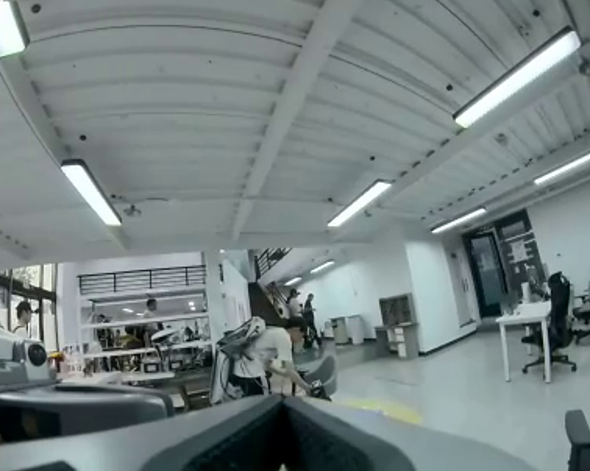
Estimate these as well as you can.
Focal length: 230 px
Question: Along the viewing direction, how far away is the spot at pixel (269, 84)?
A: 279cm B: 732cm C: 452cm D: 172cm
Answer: D: 172cm

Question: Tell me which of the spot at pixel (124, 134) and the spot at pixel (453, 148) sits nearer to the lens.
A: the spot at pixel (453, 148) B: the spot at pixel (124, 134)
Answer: B: the spot at pixel (124, 134)

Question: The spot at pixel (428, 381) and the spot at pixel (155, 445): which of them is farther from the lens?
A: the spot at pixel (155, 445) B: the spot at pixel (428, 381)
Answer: B: the spot at pixel (428, 381)

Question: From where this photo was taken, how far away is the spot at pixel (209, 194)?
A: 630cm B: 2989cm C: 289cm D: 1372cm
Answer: C: 289cm

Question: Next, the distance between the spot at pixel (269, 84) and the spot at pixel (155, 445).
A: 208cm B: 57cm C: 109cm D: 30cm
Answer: A: 208cm

